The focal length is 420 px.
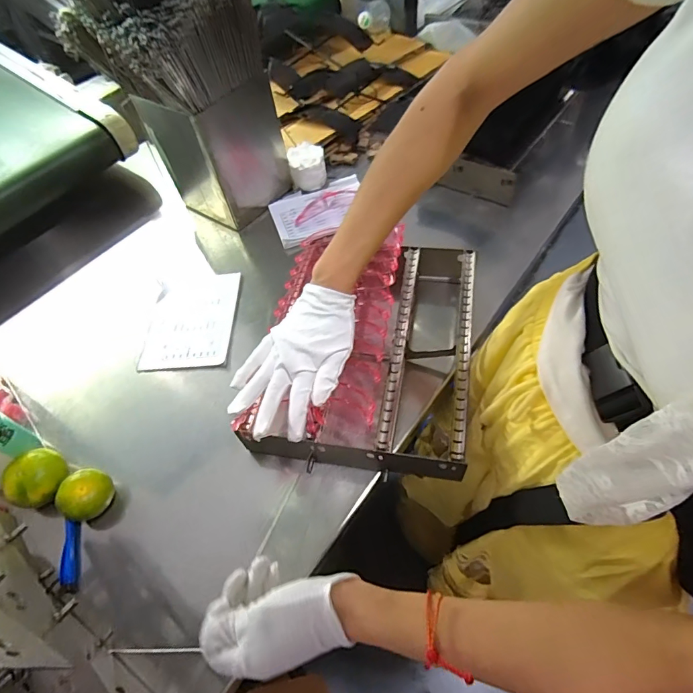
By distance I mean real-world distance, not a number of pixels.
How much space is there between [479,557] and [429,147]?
0.470 m

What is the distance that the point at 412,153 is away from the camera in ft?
1.283

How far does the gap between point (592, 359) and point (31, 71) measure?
110.4 centimetres

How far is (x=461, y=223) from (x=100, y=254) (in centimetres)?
65.2

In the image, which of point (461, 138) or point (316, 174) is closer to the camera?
point (461, 138)

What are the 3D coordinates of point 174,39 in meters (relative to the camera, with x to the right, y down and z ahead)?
(-0.204, -0.364, 0.506)

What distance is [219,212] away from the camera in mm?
773

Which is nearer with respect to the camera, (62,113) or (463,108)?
(463,108)

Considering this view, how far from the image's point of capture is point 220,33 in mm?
556

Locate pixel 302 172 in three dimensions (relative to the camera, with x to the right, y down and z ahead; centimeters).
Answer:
(-7.8, -31.4, 76.6)

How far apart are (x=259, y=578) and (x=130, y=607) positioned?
1.004 ft

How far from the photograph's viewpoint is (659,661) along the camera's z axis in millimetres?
240

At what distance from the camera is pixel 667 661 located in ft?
0.780

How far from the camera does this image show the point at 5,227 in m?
0.735

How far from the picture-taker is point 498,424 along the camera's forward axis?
0.418 metres

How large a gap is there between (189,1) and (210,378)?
46.7cm

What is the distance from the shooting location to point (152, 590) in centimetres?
56.7

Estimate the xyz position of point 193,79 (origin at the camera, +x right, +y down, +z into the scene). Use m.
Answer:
(-0.200, -0.350, 0.559)

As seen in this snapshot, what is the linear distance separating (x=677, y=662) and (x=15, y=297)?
1013 mm

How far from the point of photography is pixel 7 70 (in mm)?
854

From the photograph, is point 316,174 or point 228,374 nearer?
point 228,374

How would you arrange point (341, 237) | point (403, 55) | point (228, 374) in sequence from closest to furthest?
point (341, 237), point (228, 374), point (403, 55)

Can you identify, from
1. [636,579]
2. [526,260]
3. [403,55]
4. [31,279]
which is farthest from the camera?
[526,260]
